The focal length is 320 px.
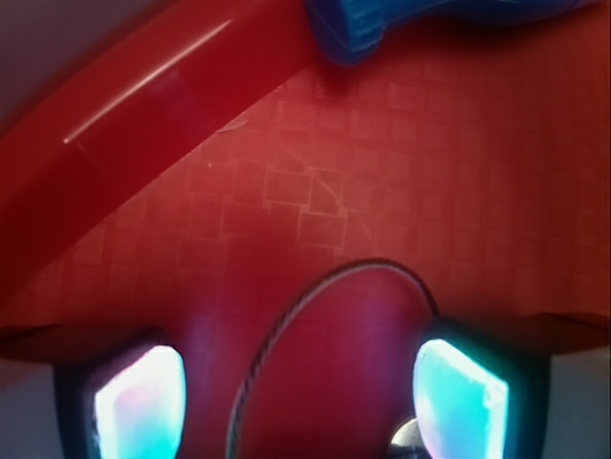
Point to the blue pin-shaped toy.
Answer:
(413,7)

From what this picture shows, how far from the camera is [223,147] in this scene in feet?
0.233

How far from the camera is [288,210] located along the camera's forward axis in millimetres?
71

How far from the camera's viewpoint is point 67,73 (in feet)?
0.183

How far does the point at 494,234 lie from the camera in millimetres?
73

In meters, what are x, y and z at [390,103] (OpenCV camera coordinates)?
(0.024, -0.031, 0.074)

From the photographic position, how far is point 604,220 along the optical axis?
0.075 meters

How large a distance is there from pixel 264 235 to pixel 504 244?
2.24 inches

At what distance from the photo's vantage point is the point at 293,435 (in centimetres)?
6.8

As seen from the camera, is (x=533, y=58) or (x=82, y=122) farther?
(x=533, y=58)

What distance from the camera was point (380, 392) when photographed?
0.228 feet

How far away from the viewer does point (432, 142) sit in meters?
0.073

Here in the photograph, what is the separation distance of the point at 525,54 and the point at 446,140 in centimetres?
3.5

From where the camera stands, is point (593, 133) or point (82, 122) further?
point (593, 133)

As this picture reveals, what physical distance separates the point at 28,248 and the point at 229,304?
1.73 inches

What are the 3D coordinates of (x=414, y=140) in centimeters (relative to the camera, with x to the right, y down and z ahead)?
(2.9, -2.2, 7.3)

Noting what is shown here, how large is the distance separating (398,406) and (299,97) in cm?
7.4

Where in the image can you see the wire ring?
[286,325]
